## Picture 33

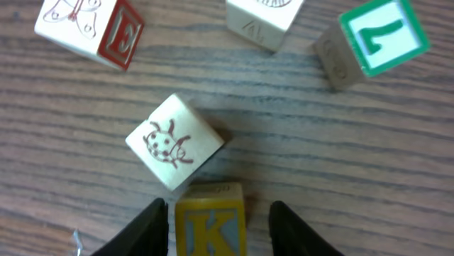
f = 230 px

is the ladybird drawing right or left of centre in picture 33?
Left
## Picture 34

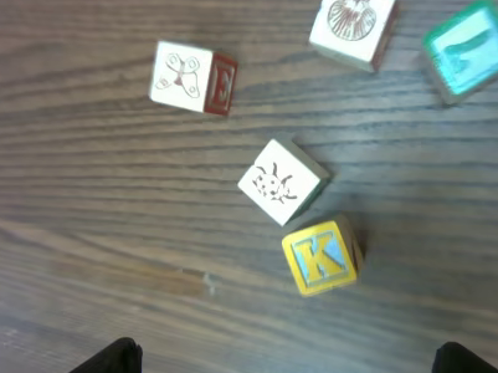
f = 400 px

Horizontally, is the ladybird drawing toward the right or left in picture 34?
Right
